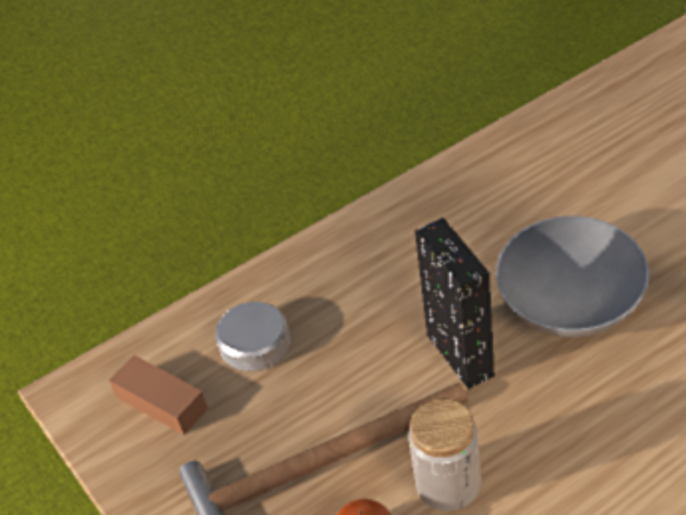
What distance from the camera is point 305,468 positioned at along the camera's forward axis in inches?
52.26

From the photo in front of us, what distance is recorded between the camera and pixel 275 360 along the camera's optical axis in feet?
4.75

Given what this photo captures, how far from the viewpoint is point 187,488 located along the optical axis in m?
1.33

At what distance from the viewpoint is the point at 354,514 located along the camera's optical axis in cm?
123.4

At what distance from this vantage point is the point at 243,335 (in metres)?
1.45

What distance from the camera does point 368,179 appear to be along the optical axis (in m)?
2.71

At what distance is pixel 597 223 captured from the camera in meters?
1.48

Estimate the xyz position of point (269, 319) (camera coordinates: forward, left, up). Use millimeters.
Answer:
(1458, 86, -74)

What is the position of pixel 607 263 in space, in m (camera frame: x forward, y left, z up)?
(1.476, -0.324, -0.006)

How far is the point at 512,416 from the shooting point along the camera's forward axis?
1.36 metres

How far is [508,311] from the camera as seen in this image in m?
1.47

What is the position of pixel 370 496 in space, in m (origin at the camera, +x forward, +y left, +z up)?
(1.314, -0.029, -0.260)
